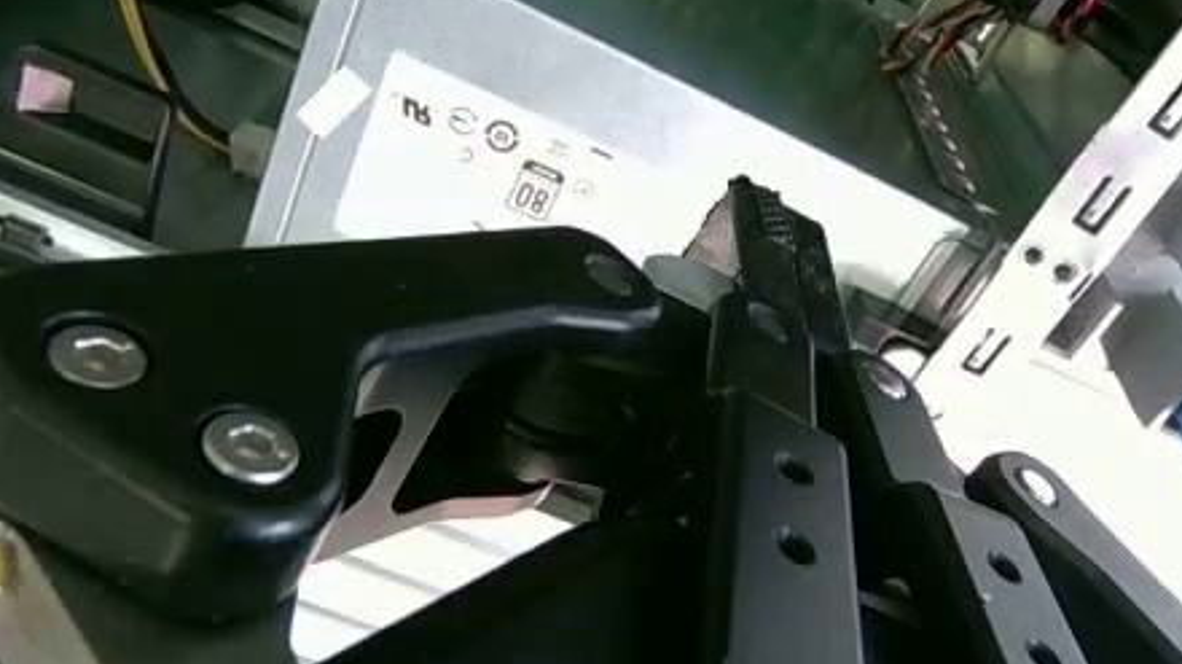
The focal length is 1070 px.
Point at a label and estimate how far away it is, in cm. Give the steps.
Position in the image: (455, 159)
Endpoints: (360, 144), (639, 162)
Span in the image = sqrt((639 - 360)**2 + (162 - 144)**2) = 280 px
Real span ~ 5.6 cm
Distance from the camera = focal length * real span / span in the image = 1070 * 5.6 / 280 = 21.4 cm
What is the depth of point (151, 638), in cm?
6.8
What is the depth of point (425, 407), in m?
0.097
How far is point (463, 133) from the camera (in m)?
0.210
